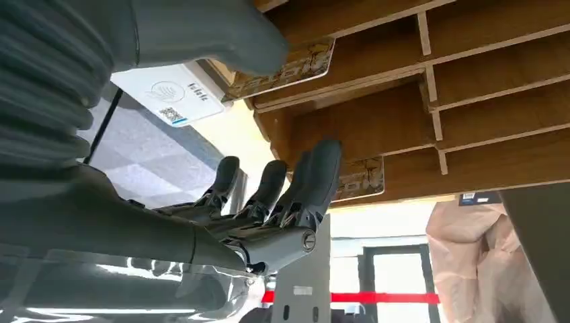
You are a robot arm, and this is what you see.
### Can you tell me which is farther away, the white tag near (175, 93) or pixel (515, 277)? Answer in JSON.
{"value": "pixel (515, 277)"}

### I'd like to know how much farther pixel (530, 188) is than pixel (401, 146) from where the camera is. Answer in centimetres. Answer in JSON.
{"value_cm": 4.7}

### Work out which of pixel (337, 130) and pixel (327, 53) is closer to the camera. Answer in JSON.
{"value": "pixel (327, 53)"}

